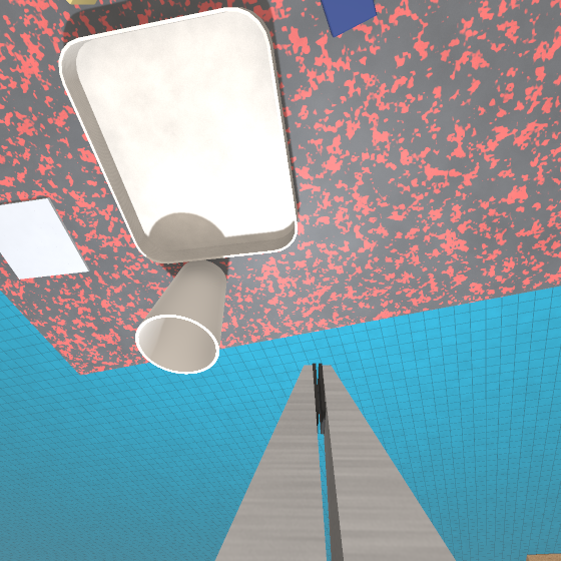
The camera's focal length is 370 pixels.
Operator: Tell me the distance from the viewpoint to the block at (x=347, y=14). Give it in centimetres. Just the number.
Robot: 26.6
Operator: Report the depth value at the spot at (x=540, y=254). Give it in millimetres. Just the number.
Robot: 407
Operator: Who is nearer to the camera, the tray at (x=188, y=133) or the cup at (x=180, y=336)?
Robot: tray
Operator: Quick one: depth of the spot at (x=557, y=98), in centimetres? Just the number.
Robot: 31.8
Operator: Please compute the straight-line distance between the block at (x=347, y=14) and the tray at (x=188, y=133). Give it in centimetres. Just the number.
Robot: 16.6
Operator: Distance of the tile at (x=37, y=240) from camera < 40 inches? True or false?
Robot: True
